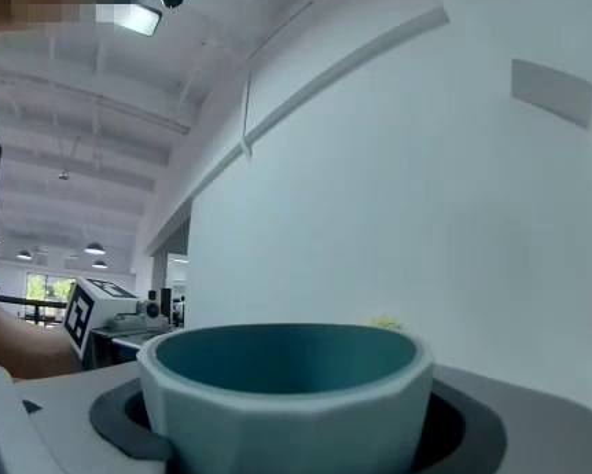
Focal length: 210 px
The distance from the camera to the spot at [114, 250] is 546.9 cm.
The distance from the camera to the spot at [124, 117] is 237.2 cm.
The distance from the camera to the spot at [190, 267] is 166.6 cm.
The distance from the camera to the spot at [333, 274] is 70.4 cm.
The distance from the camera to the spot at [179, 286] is 524.5 cm.
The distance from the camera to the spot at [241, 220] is 118.9 cm.
